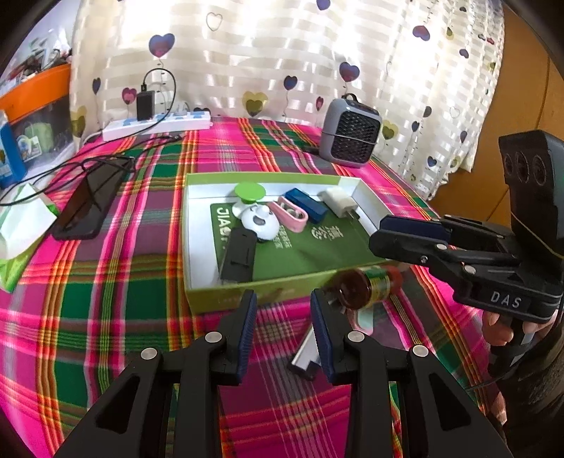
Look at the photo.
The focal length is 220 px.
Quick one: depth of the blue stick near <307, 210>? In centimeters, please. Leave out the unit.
24.9
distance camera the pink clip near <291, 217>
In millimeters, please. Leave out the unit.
224
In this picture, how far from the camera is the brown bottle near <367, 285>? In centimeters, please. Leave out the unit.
13.7
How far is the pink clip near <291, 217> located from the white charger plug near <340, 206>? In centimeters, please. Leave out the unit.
7.5
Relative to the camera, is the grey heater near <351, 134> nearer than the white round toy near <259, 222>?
No
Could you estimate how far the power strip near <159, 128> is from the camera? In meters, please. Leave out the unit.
0.361
